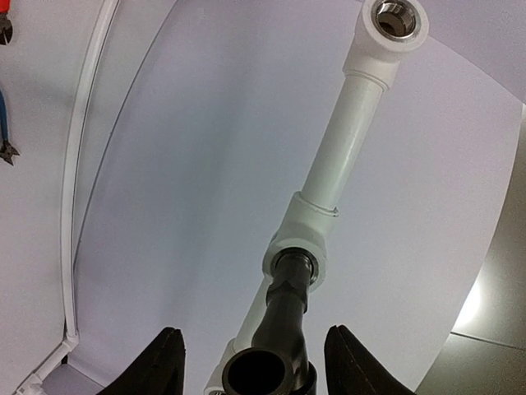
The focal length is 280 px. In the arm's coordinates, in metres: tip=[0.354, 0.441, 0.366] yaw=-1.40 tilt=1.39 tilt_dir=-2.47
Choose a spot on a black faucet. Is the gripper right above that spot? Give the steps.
Black faucet: pixel (288, 304)
Going straight down, the gripper lands at: (255, 342)
Offset right in the image ≈ 0.013 m
Offset up in the image ≈ -0.018 m, ignoring height (the point only appears above the landing spot because of the viewpoint)
Image right, in the arm's axes = (cos(yaw), sin(yaw)) = (cos(-1.40), sin(-1.40)) = (0.170, -0.985)
Image up, in the arm's axes = (-sin(yaw), cos(yaw)) = (0.985, 0.170)
Move = offset right * image right + offset up * image up = 0.013 * (0.170, -0.985) + (-0.018) * (0.985, 0.170) = (-0.016, -0.016) m
Goal = tip + move = (0.354, 0.441) + (-0.016, -0.016) = (0.338, 0.425) m
Distance to move = sqrt((-0.016)^2 + (-0.016)^2) = 0.023 m
Lined up (within 0.02 m)? 0.023 >= 0.02, so no
